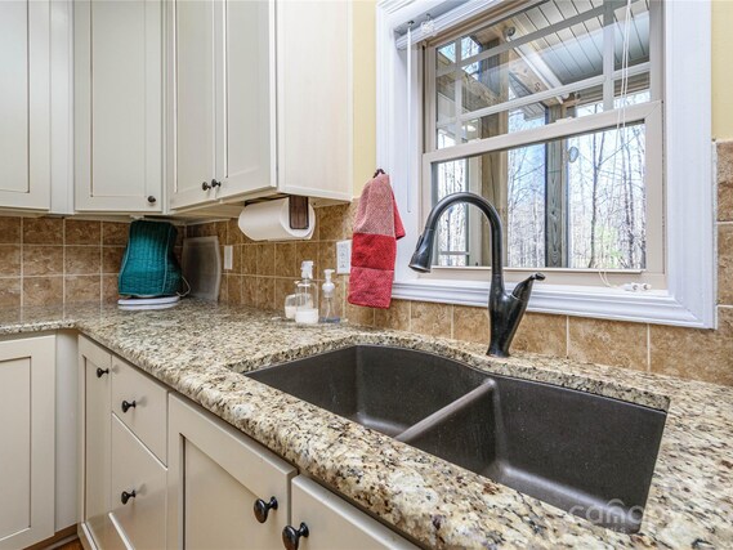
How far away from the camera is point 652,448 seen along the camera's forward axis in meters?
0.60

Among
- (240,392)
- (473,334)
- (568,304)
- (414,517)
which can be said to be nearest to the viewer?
(414,517)

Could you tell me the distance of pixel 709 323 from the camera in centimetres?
67

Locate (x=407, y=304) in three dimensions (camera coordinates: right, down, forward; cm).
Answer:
(13, 9, 117)

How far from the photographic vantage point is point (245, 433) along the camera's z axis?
2.00ft

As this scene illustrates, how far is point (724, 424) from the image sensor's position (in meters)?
0.52

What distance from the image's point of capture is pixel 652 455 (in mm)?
601

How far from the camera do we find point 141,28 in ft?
5.53

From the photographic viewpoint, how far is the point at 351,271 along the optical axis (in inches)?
46.7

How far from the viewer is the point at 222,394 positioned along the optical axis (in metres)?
0.65

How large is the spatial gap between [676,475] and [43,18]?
2411 mm

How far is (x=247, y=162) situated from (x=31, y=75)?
1.13 meters

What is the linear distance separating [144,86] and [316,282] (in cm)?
117

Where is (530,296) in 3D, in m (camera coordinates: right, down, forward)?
(0.39, 0.05, 0.88)

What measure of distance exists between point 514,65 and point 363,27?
538 mm

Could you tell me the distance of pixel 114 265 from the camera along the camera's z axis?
2.07 metres

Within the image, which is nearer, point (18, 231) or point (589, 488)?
point (589, 488)

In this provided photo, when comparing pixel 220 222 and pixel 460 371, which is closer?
pixel 460 371

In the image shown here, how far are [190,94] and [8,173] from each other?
776 mm

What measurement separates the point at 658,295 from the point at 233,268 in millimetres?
1725

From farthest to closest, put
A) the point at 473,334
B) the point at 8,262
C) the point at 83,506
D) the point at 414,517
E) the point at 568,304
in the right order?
the point at 8,262 > the point at 83,506 > the point at 473,334 > the point at 568,304 > the point at 414,517

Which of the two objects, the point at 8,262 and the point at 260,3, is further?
the point at 8,262

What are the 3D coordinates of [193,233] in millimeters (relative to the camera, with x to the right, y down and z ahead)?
(-995, -240, 2236)
